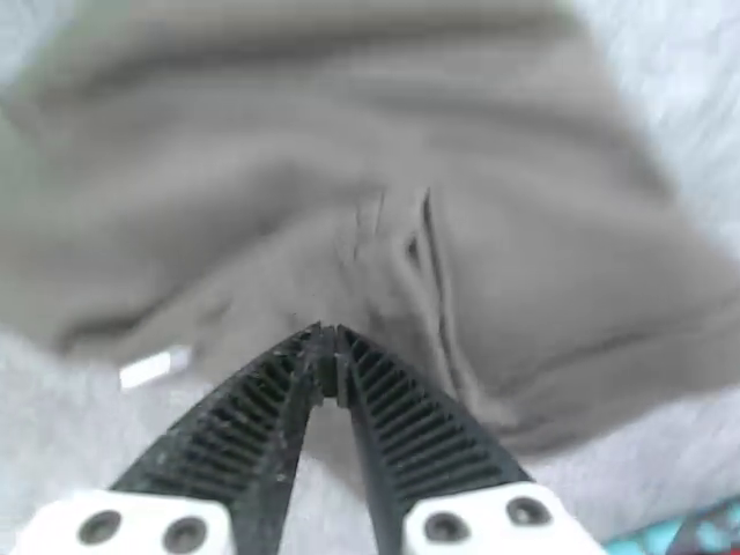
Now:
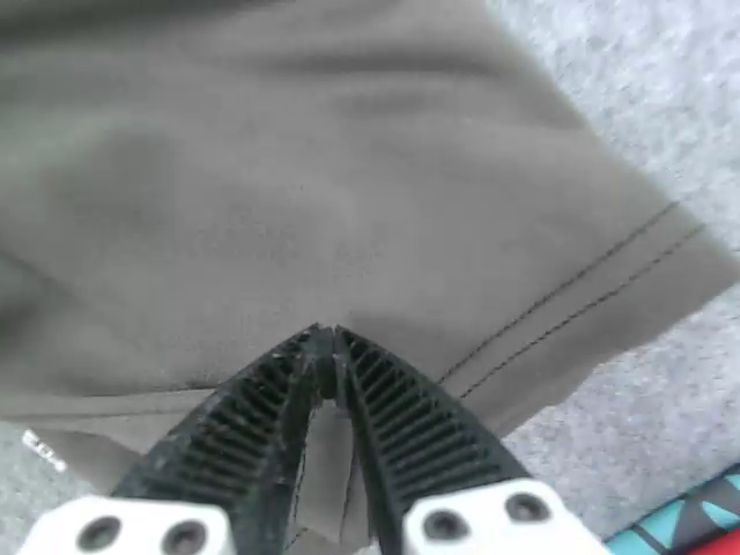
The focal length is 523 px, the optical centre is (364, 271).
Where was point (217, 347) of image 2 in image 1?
hidden
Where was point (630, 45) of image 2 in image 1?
[735, 115]
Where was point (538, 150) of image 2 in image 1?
[627, 206]
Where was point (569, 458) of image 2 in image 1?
[591, 468]
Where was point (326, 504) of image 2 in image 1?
hidden
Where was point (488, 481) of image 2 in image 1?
on the gripper
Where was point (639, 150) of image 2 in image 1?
[723, 215]
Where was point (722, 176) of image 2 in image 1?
out of view
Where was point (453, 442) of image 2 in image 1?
on the gripper
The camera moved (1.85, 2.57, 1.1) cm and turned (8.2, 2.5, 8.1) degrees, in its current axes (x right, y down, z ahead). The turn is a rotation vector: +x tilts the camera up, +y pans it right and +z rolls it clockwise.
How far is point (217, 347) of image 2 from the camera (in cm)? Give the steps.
Match in image 1: hidden, so can't triangulate
Estimated depth: about 14.7 cm
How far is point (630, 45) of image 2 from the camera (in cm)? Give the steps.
Match in image 1: (735, 115)
Lens distortion: small
With the camera's turn undone = (735, 115) rotated by (-8.2, -2.5, -8.1) degrees = (670, 151)
Parallax in y = 151 - 45 = 106 px
Pixels from centre = 151 - 271 = -120 px
Depth = (focal length * move down - pixels from centre * move ahead) / parallax = (523 * 2.57 - (-120) * 1.1) / 106 = (1344.11 - (-132)) / 106 = 1476.11 / 106 = 13.9 cm
